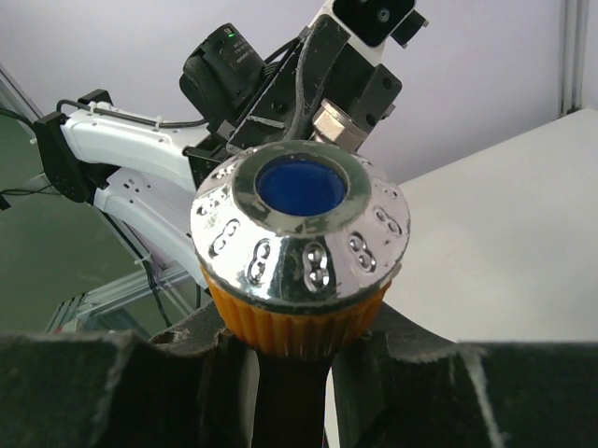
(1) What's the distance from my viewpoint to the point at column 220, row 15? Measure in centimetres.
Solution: 62.5
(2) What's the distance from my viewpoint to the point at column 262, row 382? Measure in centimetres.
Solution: 9.4
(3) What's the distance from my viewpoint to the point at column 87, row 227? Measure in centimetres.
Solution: 84.6
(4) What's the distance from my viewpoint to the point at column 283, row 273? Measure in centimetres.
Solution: 6.6
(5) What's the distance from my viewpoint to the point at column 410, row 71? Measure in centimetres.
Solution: 72.5
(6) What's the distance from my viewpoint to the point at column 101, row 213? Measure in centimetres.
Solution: 77.4
